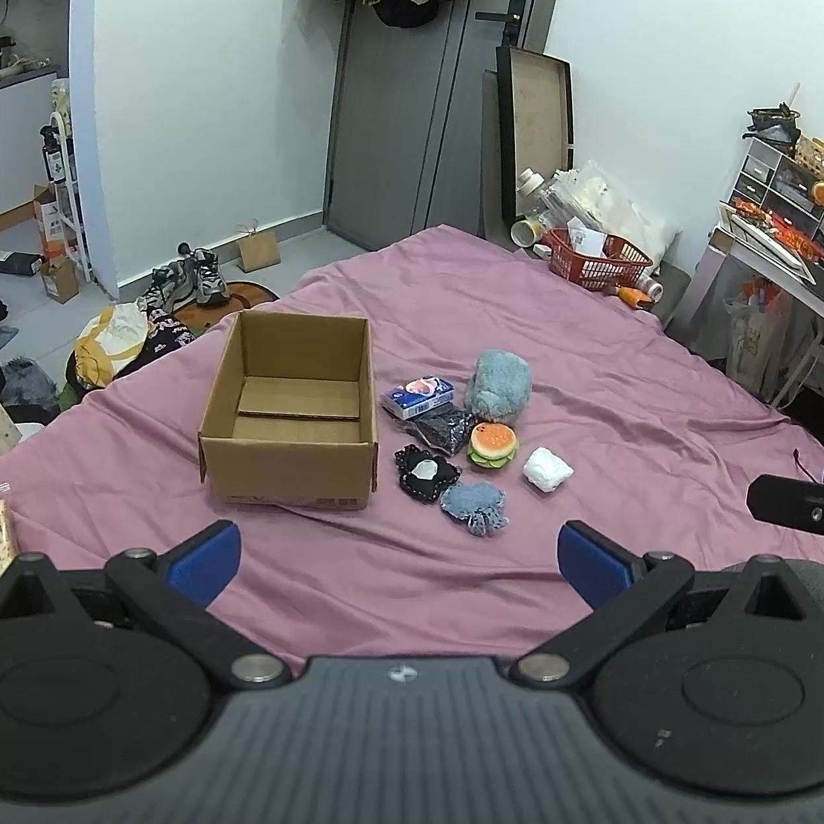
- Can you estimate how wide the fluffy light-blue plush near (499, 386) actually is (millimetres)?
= 66
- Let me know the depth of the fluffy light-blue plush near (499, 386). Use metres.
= 0.52
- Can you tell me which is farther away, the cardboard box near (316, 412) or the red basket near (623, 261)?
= red basket
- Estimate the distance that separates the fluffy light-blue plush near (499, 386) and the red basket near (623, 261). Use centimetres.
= 50
